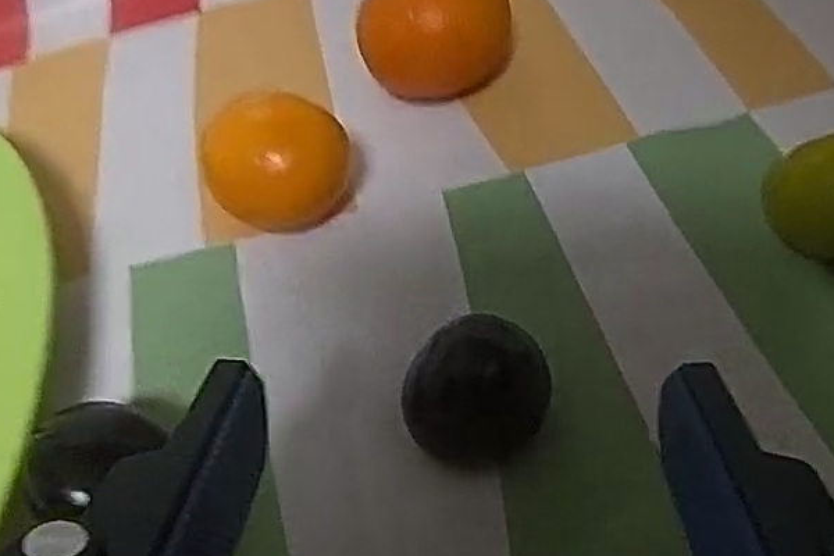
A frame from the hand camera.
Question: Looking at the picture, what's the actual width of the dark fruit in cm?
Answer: 2.7

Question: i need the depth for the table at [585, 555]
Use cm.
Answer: 13.8

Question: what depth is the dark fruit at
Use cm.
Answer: 14.3

